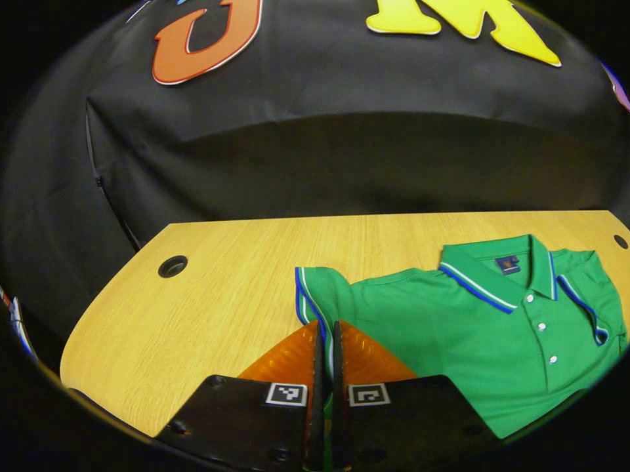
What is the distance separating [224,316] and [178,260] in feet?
0.559

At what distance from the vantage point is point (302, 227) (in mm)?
331

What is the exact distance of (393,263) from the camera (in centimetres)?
22.7

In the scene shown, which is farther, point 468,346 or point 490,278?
point 490,278

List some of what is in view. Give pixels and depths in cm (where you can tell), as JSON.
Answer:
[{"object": "green polo shirt", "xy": [504, 341]}, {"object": "wooden table", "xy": [228, 288], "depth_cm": 22.6}]

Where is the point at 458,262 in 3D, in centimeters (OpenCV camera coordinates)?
(15.9, 3.3, 19.3)

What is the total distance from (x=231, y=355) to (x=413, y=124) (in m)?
0.372

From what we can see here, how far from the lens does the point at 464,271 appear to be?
179 mm

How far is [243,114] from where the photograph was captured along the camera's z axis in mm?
274

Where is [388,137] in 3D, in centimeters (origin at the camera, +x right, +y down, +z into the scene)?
(10.0, -15.9, 25.4)

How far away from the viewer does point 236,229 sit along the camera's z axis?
1.169 ft

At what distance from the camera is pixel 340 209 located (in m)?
0.341

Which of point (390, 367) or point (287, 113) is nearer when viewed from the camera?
point (390, 367)

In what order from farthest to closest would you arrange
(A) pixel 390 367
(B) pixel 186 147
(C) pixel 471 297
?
(B) pixel 186 147, (C) pixel 471 297, (A) pixel 390 367

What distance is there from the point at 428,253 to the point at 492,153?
0.703 ft

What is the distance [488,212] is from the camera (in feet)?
0.893

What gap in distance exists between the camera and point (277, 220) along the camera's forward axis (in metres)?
0.365

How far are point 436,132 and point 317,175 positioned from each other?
0.645 ft
